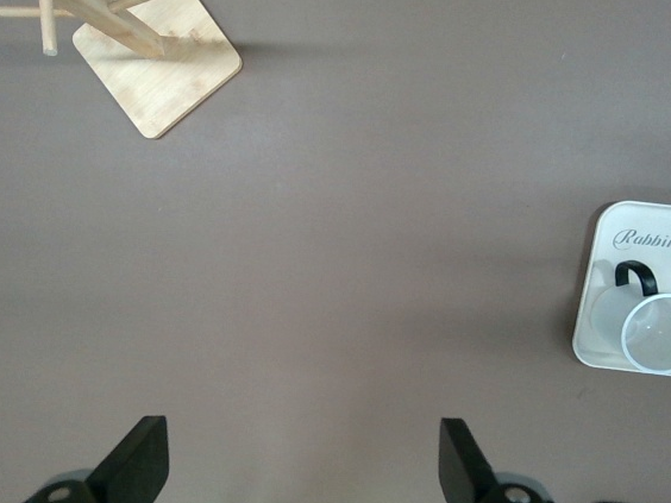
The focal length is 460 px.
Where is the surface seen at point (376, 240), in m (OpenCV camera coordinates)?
(0.054, -0.014, 0.609)

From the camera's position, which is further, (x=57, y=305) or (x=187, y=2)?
(x=57, y=305)

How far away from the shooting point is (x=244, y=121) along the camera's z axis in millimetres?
598

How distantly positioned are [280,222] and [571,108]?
393 millimetres

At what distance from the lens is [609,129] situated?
0.576 m

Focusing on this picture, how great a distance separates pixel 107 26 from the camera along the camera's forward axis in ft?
1.539

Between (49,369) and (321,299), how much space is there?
41.4cm

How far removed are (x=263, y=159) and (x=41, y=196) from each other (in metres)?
0.312

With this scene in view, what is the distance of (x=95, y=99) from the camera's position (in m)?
0.603

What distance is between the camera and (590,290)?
599 mm

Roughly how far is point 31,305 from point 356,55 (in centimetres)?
56.3

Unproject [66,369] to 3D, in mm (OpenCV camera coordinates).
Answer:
(-391, 171, 656)

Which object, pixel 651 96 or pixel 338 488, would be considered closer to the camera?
pixel 651 96

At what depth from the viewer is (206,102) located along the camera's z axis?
59.7 centimetres

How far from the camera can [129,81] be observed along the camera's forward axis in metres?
0.590

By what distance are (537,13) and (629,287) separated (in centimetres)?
35.2

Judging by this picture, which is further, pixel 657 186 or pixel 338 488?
pixel 338 488

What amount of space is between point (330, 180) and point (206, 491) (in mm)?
493

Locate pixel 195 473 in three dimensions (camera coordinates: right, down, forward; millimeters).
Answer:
(-208, 331, 668)

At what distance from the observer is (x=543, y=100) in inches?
22.68

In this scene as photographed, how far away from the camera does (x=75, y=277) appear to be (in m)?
0.637
